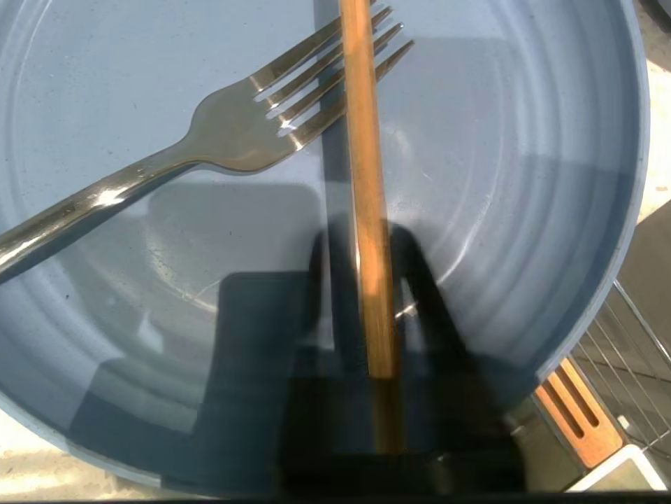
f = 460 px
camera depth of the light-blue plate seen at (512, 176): 13 centimeters.
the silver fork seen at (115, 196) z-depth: 12 centimeters.
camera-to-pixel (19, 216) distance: 13 centimeters.
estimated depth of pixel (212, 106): 13 centimeters.
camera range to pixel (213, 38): 13 centimeters.
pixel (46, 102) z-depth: 13 centimeters.
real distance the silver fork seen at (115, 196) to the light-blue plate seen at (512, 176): 11 centimeters.
